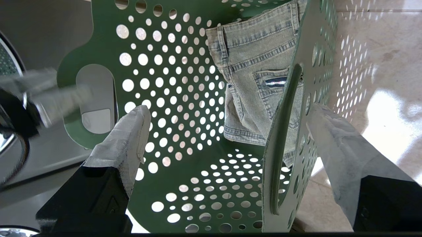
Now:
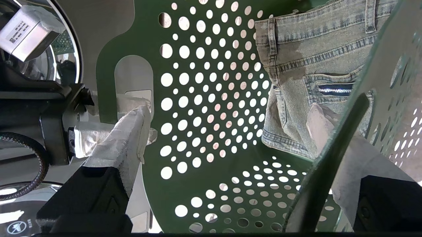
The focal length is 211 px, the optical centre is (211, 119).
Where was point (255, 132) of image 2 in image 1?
[217, 128]
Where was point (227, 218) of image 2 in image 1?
[202, 206]
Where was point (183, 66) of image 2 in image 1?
[143, 73]
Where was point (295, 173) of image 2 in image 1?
[256, 160]
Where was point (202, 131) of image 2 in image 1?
[168, 132]
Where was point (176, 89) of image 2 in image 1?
[138, 94]
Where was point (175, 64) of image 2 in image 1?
[135, 70]
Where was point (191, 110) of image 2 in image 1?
[155, 112]
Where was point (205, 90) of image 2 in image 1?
[166, 93]
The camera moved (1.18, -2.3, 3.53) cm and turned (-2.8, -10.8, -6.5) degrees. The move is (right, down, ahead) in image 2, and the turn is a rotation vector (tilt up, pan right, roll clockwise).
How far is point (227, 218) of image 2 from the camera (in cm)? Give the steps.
Match in image 1: (202, 206)
Lens distortion: small
With the camera's turn undone = (202, 206) rotated by (2.8, 10.8, 6.5) degrees = (233, 195)
Disparity in y = 195 - 218 = -23 px
Pixels from centre = 195 - 119 = 76 px
Depth = (focal length · move down - pixels from centre · move ahead) / disparity = (211 · (-2.3) - 76 · 3.53) / (-23) = (-485.3 - 268.28) / (-23) = -753.58 / (-23) = 32.8 cm
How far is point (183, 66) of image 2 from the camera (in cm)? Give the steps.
Match in image 1: (143, 73)
Lens distortion: small
With the camera's turn undone = (143, 73) rotated by (2.8, 10.8, 6.5) degrees = (190, 59)
Disparity in x = 190 - 183 = 7 px, too small to triangulate
Depth by eye ≈ 34.2 cm
